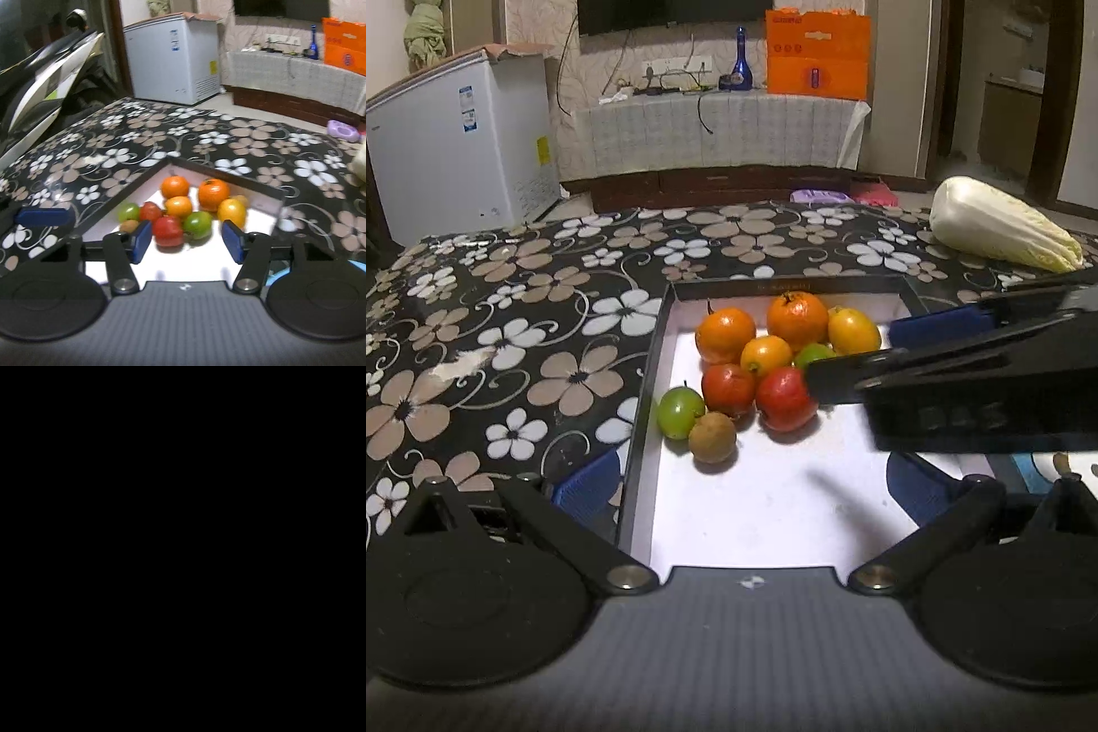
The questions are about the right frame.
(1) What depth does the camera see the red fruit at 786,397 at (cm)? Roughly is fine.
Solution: Approx. 22 centimetres
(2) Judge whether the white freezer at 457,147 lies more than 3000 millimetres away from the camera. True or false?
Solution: False
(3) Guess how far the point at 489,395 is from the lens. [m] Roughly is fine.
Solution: Approx. 0.27 metres
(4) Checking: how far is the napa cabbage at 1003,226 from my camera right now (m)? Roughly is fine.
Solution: Approx. 0.37 metres
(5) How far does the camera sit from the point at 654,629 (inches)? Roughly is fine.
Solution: Approx. 2 inches
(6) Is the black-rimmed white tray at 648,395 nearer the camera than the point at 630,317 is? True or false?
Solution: True
